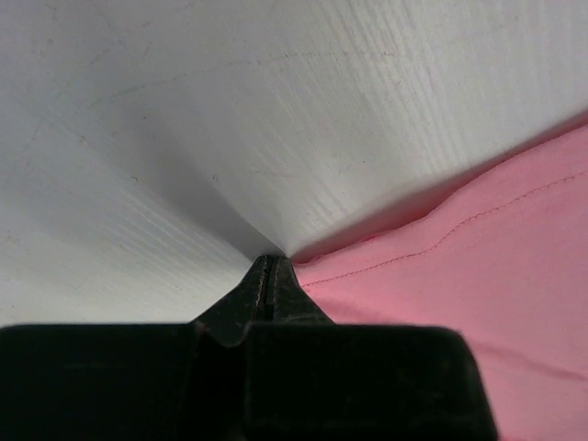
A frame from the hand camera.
<question>Work out whether pixel column 130, row 100 or pixel column 509, row 332 is the more distant one.
(A) pixel column 509, row 332 (B) pixel column 130, row 100</question>
<answer>A</answer>
<question>Given 30 centimetres, is pixel column 438, row 212 nearer the camera than that?
(A) Yes (B) No</question>
<answer>A</answer>
<question>What's the range from the camera to pixel column 314, row 160?
(A) 20 centimetres (B) 12 centimetres (C) 4 centimetres (D) 7 centimetres</question>
<answer>B</answer>
<question>What's the depth of pixel column 400, row 253 in this frame?
(A) 9 centimetres (B) 15 centimetres</question>
<answer>B</answer>
<question>Pixel column 361, row 78 — depth?
(A) 27 centimetres (B) 10 centimetres (C) 16 centimetres</question>
<answer>B</answer>
<question>How far from the camera would you say pixel column 109, row 148 is?
(A) 1 centimetre (B) 11 centimetres (C) 3 centimetres (D) 5 centimetres</question>
<answer>B</answer>
